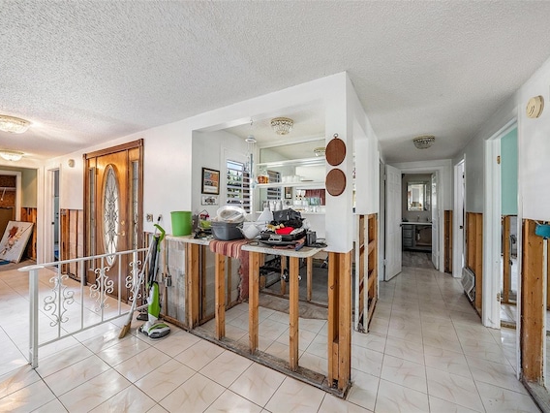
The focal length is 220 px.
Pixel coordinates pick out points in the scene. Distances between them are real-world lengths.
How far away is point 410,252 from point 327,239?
5.78 meters

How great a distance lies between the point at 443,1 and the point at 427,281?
4.17 m

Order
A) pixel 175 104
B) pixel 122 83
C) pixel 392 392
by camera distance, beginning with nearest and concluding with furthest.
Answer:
1. pixel 392 392
2. pixel 122 83
3. pixel 175 104

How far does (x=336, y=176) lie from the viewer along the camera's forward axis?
170 cm

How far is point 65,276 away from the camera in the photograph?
4.31 metres

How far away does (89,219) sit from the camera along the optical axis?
160 inches

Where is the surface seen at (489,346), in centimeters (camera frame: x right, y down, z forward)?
(213, 138, 207)

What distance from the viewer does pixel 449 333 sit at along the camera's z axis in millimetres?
2312

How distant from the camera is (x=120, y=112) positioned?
2.56m

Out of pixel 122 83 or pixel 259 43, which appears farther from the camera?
pixel 122 83

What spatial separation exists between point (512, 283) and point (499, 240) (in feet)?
6.27

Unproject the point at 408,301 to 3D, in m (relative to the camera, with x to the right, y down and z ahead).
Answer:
(1.93, 1.37, 3.08)

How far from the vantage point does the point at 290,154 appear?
4441mm

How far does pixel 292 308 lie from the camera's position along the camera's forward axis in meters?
1.81

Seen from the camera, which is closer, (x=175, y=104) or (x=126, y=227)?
(x=175, y=104)

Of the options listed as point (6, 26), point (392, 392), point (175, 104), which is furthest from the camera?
point (175, 104)

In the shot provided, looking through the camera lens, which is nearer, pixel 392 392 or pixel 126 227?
pixel 392 392

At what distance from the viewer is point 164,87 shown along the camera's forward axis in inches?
78.8

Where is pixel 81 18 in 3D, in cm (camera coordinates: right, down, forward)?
(-103, -101, 127)

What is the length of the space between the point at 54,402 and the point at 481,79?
3985 mm

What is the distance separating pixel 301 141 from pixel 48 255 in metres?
6.12

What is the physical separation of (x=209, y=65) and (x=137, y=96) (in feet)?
3.09

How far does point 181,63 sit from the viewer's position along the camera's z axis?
1647mm
